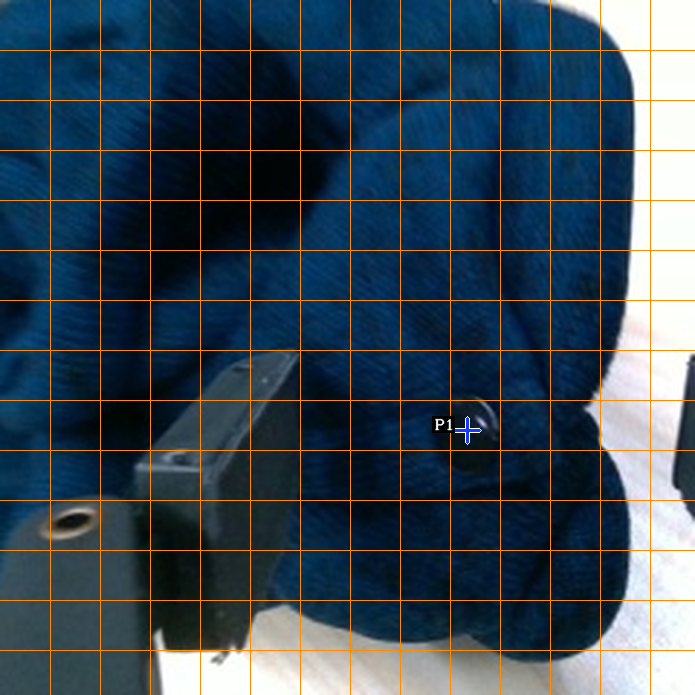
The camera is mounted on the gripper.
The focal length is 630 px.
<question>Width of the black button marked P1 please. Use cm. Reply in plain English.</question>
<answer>A grasp on the black button marked P1 requires a jaw opening of about 1.2 cm.</answer>
